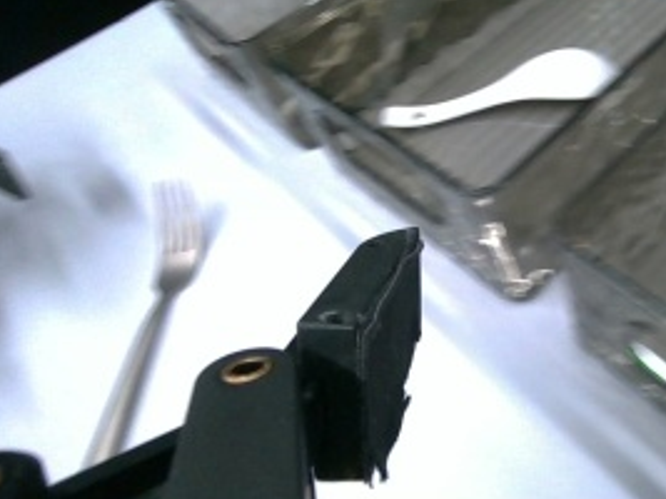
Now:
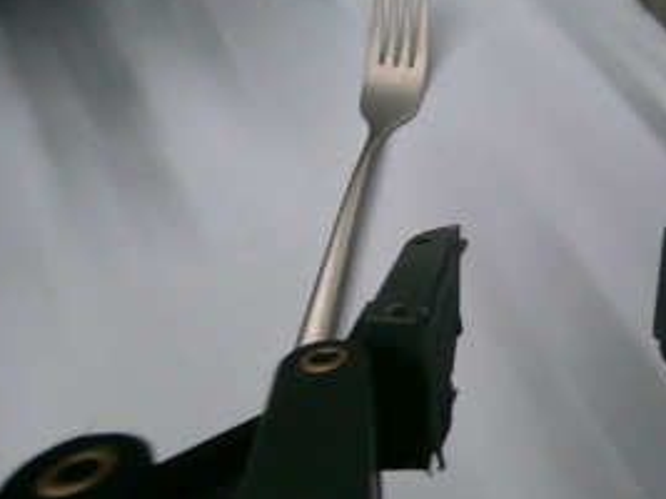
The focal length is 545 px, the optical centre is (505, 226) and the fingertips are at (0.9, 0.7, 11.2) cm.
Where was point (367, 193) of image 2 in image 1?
[154, 341]
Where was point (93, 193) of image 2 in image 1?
out of view
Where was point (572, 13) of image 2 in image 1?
[298, 189]
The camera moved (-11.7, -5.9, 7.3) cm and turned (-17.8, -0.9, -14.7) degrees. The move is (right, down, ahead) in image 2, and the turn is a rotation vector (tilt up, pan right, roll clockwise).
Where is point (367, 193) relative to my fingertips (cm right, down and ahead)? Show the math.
In image 1: (154, 341)
Lens distortion: small
Without the rotation = (154, 341) rotated by (17.8, 0.9, 14.7) degrees = (167, 80)
Shift in x = 167 - 367 = -200 px
Pixels from centre = 167 - 505 = -338 px
Depth = (focal length × move right - pixels from centre × move ahead) / shift = (545 × (-11.7) - (-338) × 7.3) / (-200) = (-6376.5 - (-2467.4)) / (-200) = -3909.1 / (-200) = 19.5 cm
Right of the camera = (x - centre x) × depth / focal length = (367 - 505) × 19.5 / 545 = -4.9 cm
Down from the camera = (y - centre y) × depth / focal length = (193 - 226) × 19.5 / 545 = -1.2 cm
From the fingertips = (right, down, depth) - fingertips = (-4.9, -1.2, 19.5) - (0.9, 0.7, 11.2) = (-5.8, -1.9, 8.3) cm
Between the fingers? no
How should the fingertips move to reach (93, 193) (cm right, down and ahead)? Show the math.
In image 1: out of view, so can't triangulate
Estimated depth ≈ 20.1 cm
Right of the camera ≈ -15.4 cm
Down from the camera ≈ -1.3 cm
From the fingertips = (right, down, depth) - fingertips = (-15.4, -1.3, 20.1) - (0.9, 0.7, 11.2) = (-16.3, -2.0, 8.9) cm
Between the fingers? no
